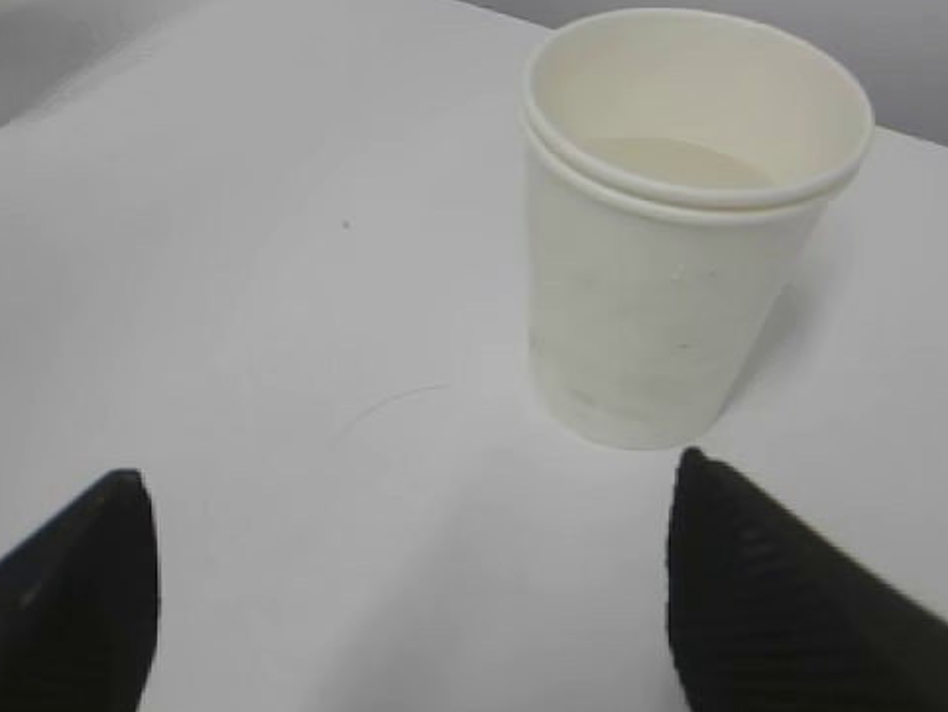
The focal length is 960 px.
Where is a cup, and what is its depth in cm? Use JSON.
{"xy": [691, 136], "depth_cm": 24.6}
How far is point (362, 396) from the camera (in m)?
0.259
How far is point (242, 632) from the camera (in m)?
0.209
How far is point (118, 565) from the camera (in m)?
0.104
